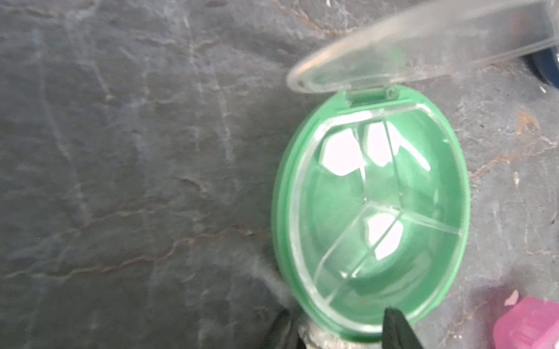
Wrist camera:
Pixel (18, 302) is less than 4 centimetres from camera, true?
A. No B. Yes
A.
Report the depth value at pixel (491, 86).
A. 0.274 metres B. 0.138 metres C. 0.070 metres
B.
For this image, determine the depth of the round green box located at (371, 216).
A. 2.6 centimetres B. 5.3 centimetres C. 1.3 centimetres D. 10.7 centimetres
D.
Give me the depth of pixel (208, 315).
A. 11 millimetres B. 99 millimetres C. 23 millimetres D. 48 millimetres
B.
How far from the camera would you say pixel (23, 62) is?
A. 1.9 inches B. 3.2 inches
B.
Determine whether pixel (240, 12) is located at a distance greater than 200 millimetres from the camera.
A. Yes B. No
B.
